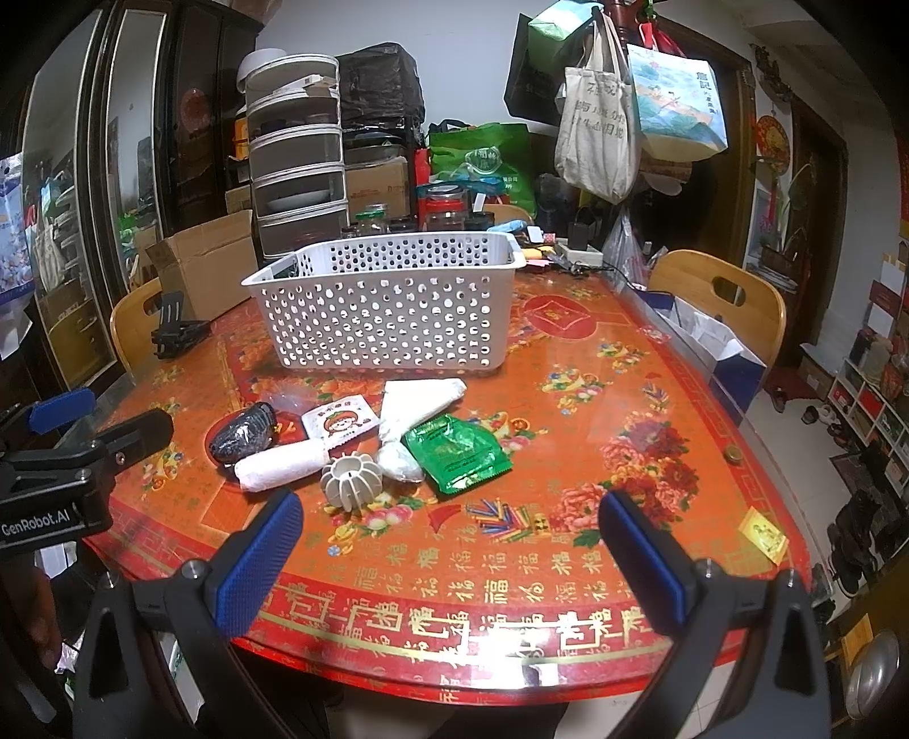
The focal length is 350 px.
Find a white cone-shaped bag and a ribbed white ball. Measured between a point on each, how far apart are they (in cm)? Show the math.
White cone-shaped bag: pixel (415, 406), depth ≈ 30.1 cm
Ribbed white ball: pixel (350, 483), depth ≈ 22.1 cm
Gap in the image plane ≈ 6.0 cm
Depth gap = 30.1 - 22.1 = 8.0 cm
Distance = sqrt(gap in the image plane^2 + depth gap^2) = sqrt(6.0^2 + 8.0^2) = 10.0 cm
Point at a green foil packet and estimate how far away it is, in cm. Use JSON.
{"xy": [458, 455], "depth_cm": 26.5}
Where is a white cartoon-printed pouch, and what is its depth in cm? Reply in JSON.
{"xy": [341, 423], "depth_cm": 30.4}
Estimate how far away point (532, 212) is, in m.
1.18
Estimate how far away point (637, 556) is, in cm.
7.5
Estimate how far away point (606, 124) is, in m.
0.67
